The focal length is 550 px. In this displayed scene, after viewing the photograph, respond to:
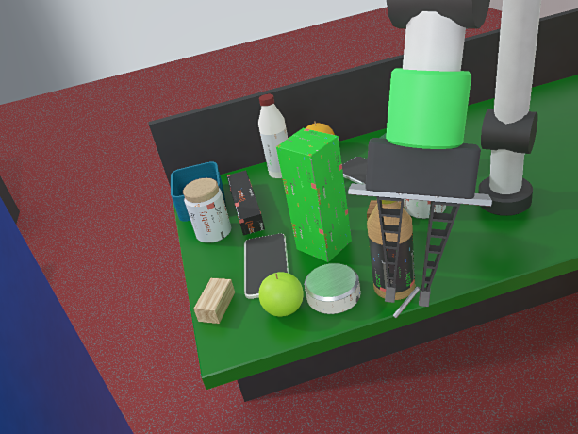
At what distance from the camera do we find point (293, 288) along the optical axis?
81.7 cm

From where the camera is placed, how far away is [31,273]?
3.947 feet

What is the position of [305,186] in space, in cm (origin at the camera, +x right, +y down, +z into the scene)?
(2.7, -4.8, 86.1)

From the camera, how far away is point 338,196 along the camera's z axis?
90.0 cm

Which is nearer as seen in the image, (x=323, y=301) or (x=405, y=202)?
(x=323, y=301)

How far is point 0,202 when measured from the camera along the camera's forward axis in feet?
3.760

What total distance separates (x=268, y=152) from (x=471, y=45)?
62.3 centimetres

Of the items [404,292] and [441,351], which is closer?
[404,292]

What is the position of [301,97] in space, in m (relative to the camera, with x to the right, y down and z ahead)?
(0.030, -0.290, 1.336)

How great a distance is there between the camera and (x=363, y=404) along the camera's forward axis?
5.847ft

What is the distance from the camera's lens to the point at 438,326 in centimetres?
191.9

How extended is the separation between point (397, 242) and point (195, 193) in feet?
1.702

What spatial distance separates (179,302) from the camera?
2.341 metres

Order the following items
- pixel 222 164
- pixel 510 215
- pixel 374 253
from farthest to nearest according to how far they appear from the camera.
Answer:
pixel 222 164, pixel 510 215, pixel 374 253

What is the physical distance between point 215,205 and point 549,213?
58.1 cm

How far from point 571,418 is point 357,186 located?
4.805 feet

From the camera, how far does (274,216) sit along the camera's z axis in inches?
42.23

